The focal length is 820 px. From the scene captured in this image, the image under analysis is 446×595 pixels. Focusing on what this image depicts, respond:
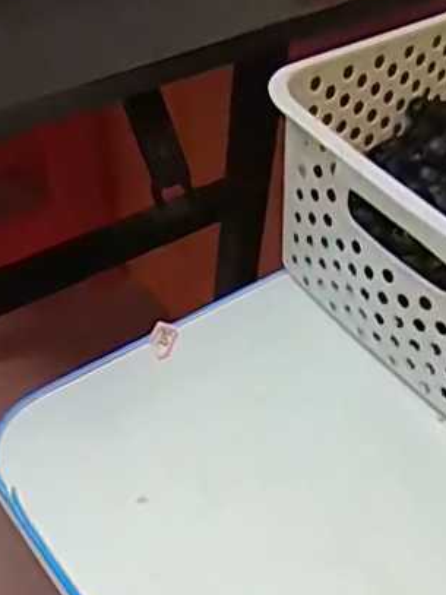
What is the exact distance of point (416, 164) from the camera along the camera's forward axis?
1.454 feet

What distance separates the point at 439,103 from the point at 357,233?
13.9 cm

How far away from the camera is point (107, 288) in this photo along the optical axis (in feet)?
2.785

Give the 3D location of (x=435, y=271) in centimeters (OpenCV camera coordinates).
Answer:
(9.8, -1.2, 37.6)

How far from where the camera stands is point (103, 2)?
603 millimetres

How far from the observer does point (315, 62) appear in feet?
1.332

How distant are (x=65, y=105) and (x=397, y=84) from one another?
177mm

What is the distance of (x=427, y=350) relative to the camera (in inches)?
14.85

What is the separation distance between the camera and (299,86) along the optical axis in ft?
1.333

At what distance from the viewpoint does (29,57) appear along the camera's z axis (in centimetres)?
65.8

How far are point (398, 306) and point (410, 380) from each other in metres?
0.042

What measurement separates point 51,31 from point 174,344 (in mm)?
323

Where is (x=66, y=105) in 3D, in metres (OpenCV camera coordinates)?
(-0.075, -0.092, 0.408)

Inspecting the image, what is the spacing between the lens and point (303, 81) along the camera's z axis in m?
0.406

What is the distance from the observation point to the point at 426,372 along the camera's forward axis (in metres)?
0.386

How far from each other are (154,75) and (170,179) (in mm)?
263

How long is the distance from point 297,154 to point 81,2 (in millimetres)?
287

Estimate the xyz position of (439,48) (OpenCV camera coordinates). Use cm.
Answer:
(11.9, -13.5, 45.7)
